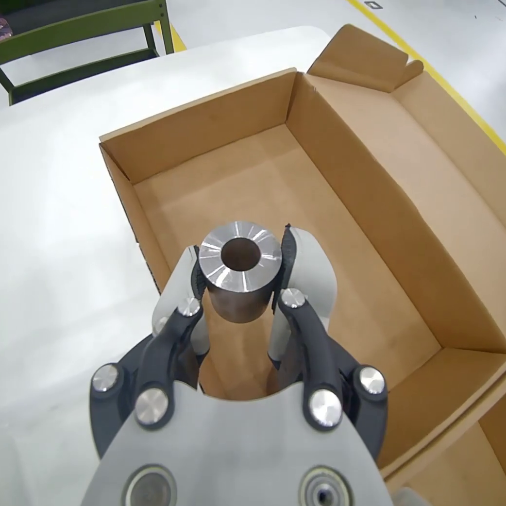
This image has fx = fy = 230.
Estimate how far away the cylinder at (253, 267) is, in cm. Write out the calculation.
Actual size: about 3.7 cm
Edge pixels: (206, 283), (281, 258)
Size in pixels = sqrt((281 - 206)^2 + (283 - 258)^2) = 79 px
Distance from the camera = focal length * actual size / size in pixels = 230 * 3.7 / 79 = 10.8 cm
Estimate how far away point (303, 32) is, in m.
0.356
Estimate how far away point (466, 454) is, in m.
0.184
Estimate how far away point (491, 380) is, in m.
0.146
